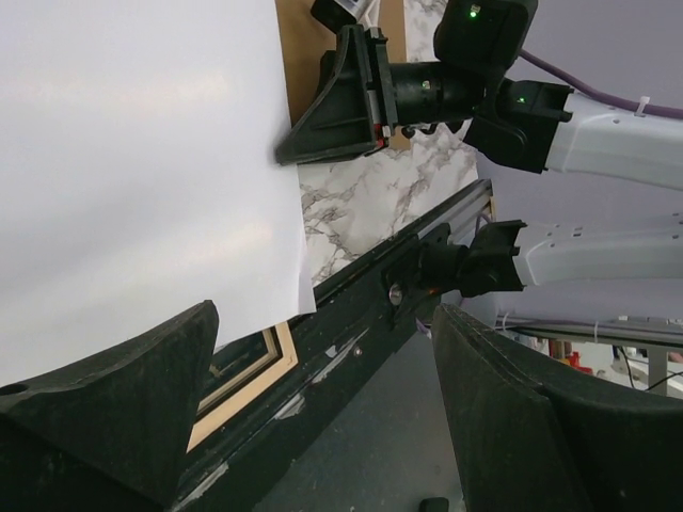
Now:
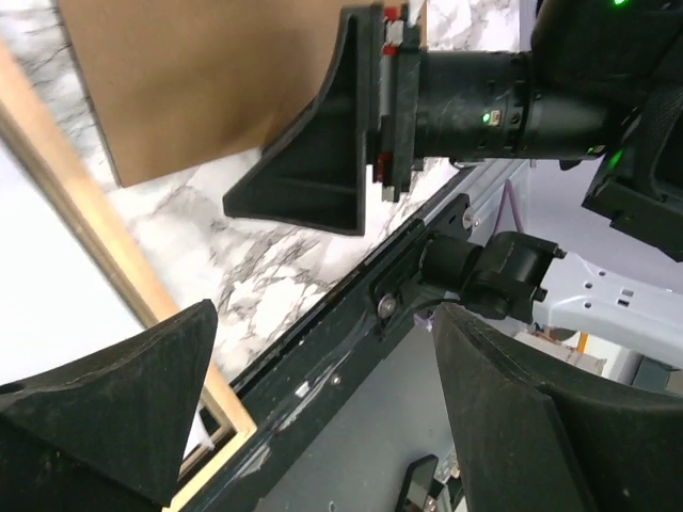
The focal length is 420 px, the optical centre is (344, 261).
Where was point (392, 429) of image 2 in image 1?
[404, 442]
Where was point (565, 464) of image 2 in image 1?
on the gripper
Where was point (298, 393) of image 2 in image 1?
[327, 353]
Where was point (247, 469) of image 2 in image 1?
[284, 414]
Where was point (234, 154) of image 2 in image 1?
hidden
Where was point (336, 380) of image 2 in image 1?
[358, 352]
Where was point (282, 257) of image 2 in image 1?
[321, 214]
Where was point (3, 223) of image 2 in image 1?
[166, 106]
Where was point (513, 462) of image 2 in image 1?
on the gripper
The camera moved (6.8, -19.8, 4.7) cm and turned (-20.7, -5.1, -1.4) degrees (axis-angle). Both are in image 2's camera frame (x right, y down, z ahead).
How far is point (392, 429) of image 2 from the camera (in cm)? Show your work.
In image 1: (404, 442)
Lens distortion: small
With the camera's turn undone = (404, 442) rotated by (20.7, 5.1, 1.4) degrees = (434, 283)
Parallax in y = 283 - 429 = -146 px
Pixels from centre = 283 - 261 = 22 px
Depth = (focal length * move down - pixels from centre * move ahead) / parallax = (420 * (-19.8) - 22 * 4.7) / (-146) = (-8316 - 103.4) / (-146) = -8419.4 / (-146) = 57.7 cm
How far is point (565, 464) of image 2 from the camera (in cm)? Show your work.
In image 1: it moves with the camera, so can't triangulate
Depth by eye ~ 6.3 cm
